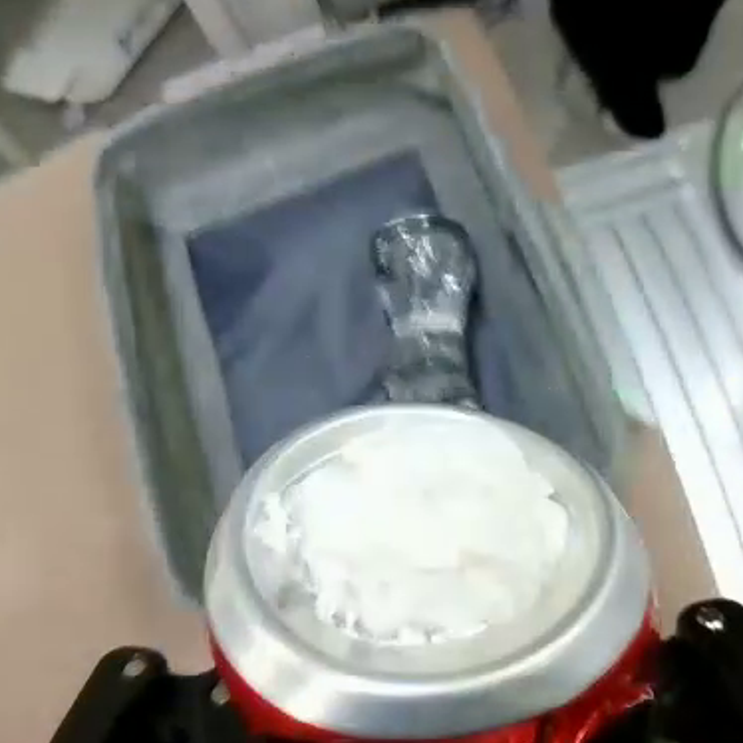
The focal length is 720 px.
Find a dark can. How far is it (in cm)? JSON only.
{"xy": [428, 302], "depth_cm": 37.4}
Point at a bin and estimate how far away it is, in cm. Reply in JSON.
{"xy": [140, 340], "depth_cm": 38.5}
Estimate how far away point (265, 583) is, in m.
0.09
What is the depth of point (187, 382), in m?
0.42
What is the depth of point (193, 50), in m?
1.63
